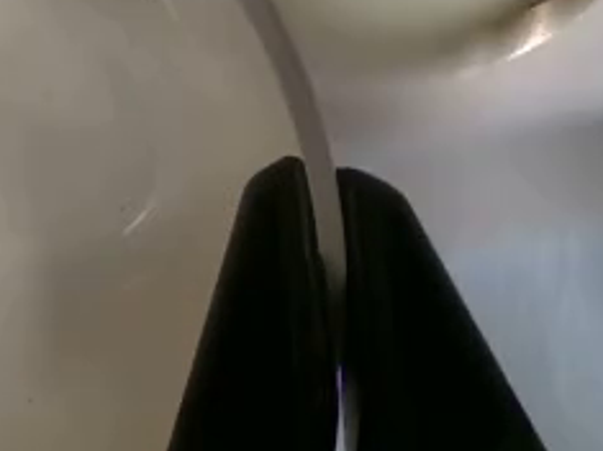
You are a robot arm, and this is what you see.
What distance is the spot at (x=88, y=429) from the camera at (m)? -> The camera is 0.164 meters from the spot at (x=88, y=429).
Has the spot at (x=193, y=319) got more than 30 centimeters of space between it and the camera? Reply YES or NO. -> NO.
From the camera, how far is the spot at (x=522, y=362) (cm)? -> Looks like 61.3 centimeters.
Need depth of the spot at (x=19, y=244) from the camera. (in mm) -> I'd estimate 174 millimeters.
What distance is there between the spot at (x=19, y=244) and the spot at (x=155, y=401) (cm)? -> Just about 4.5 centimeters.
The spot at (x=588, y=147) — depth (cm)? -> Around 49.4 centimeters.
